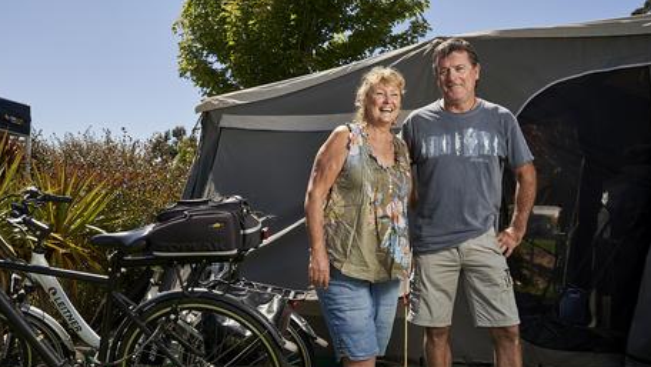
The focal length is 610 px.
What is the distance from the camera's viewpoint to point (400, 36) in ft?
38.3

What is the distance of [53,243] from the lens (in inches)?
151

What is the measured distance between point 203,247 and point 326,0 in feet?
29.9

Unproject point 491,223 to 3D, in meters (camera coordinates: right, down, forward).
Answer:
(0.73, 0.18, 2.71)

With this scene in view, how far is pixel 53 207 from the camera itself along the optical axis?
13.4ft

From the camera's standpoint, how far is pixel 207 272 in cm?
332

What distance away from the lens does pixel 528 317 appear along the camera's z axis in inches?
152

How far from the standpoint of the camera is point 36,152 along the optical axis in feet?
25.7

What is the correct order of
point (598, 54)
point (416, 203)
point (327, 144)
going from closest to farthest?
point (327, 144), point (416, 203), point (598, 54)

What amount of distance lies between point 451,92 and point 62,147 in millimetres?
6804

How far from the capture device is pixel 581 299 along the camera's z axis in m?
3.80

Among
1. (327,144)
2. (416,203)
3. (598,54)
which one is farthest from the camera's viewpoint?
(598,54)

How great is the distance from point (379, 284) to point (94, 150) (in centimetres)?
583

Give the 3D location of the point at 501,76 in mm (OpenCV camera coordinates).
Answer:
(1083, -656, 3833)

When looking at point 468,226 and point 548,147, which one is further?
point 548,147

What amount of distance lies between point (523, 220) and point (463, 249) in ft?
1.05

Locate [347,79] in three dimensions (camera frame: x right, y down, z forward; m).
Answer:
(0.14, -0.67, 3.98)

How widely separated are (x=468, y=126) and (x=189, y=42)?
1059 centimetres

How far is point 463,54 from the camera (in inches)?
106

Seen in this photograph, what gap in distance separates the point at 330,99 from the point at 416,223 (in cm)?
147

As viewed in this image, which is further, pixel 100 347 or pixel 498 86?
pixel 498 86

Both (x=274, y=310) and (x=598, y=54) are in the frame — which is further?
(x=598, y=54)

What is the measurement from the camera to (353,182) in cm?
237
